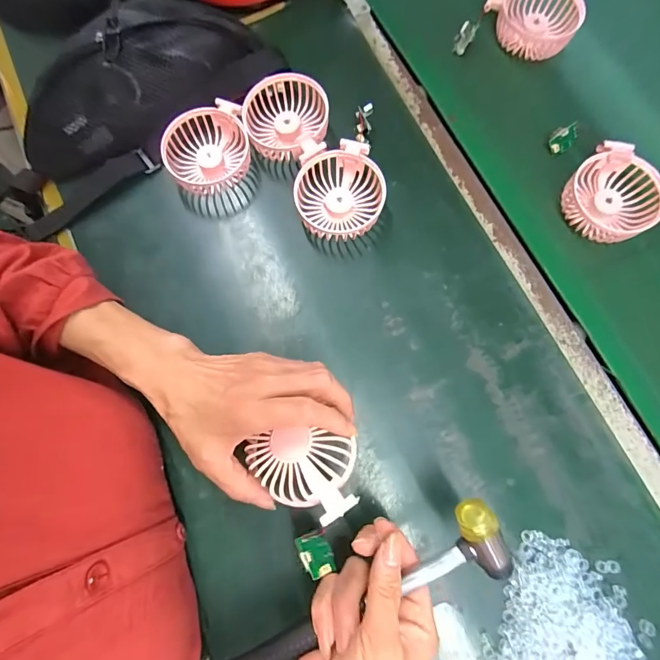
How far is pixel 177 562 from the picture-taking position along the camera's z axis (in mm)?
283

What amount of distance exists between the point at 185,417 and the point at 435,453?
0.22 meters

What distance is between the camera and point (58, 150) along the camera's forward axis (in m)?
0.41

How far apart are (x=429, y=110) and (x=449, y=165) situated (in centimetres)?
7.3

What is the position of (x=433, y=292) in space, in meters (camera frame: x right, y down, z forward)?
(0.101, -0.036, 0.384)

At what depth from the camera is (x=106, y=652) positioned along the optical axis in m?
0.20

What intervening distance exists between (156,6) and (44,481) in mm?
472

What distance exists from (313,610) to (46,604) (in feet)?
0.52

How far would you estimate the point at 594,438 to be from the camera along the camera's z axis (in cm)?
34.9

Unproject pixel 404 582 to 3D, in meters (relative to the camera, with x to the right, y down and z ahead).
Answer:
(0.051, 0.176, 0.258)

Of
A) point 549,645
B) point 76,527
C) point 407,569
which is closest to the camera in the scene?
point 76,527

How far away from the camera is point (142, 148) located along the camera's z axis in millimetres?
421

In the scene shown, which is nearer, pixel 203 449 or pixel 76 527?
pixel 76 527

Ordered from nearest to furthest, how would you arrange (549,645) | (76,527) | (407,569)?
(76,527)
(407,569)
(549,645)

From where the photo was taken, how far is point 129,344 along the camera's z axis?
0.951 ft

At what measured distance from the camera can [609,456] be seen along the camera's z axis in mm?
344

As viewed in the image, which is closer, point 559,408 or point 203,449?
point 203,449

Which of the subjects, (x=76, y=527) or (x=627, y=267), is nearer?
(x=76, y=527)

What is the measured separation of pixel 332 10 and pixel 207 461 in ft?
1.62

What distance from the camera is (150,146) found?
0.42 metres

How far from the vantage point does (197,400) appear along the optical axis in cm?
26.8

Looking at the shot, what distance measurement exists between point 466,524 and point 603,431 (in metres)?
0.19

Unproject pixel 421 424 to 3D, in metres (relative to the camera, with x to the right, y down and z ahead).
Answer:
(0.084, 0.088, 0.353)
